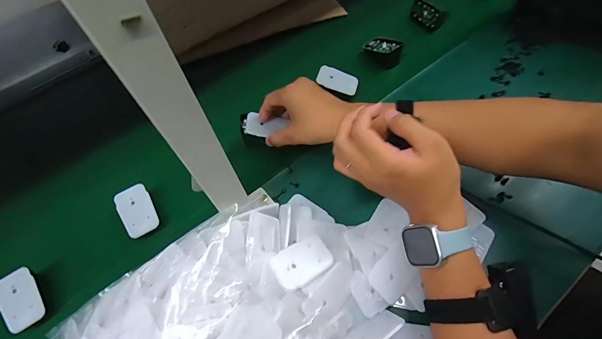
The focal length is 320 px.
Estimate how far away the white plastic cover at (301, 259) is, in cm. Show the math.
Edge pixels: (276, 279), (325, 245)
Actual size ≈ 6.6 cm
Size in pixels = √((325 - 276)² + (279 - 245)²) = 60 px
Distance = focal length × actual size / size in pixels = 320 × 6.6 / 60 = 35.2 cm
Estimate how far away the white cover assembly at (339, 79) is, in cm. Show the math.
Edge pixels: (317, 73), (357, 88)
Actual size ≈ 7.2 cm
Size in pixels = √((357 - 317)² + (88 - 73)²) = 43 px
Distance = focal length × actual size / size in pixels = 320 × 7.2 / 43 = 53.6 cm
